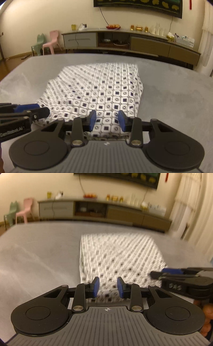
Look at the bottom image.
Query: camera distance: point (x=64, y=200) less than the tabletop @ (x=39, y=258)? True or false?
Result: false
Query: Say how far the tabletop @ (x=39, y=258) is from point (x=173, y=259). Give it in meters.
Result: 0.428
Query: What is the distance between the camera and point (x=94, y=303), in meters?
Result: 0.144
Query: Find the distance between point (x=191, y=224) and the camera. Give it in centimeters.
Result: 137.1
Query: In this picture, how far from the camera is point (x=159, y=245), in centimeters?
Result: 37.1
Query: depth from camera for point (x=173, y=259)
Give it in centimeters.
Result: 31.2
